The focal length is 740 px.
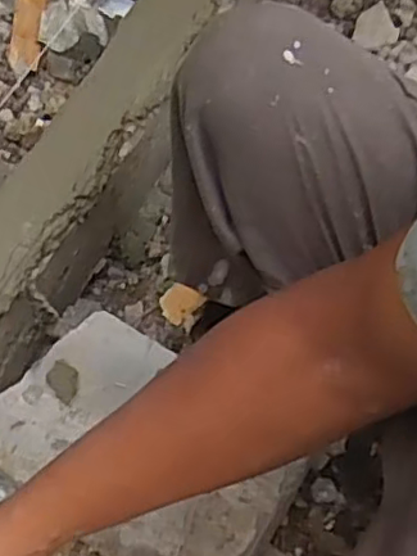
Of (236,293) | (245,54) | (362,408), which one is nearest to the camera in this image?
(362,408)

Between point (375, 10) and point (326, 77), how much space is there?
0.642 meters

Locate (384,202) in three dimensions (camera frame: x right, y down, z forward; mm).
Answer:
(108, -48, 474)

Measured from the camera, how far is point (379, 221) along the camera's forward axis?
47.8cm

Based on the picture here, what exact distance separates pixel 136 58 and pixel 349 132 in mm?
455

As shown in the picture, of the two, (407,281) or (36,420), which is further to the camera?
(36,420)

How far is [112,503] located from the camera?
45.8 cm

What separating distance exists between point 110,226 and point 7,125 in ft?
0.699

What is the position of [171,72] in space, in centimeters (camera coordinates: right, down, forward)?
(-4.3, -23.4, 83.6)

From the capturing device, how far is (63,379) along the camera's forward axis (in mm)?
767

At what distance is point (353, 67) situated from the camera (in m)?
0.460

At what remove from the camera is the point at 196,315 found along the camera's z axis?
2.858ft

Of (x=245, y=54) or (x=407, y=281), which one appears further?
(x=245, y=54)

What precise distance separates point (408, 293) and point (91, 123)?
579mm

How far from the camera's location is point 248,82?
1.494 feet

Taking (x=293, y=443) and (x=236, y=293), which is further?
(x=236, y=293)

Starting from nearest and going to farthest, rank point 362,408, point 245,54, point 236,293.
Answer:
point 362,408 < point 245,54 < point 236,293

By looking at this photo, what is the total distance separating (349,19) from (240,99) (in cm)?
66.9

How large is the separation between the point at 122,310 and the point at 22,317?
177 millimetres

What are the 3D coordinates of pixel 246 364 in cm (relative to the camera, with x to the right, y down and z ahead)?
(2.0, 4.7, 41.7)

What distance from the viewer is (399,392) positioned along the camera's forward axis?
1.243 feet

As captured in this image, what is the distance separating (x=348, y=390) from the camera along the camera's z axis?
0.396 meters

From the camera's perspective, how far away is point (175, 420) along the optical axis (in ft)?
1.443
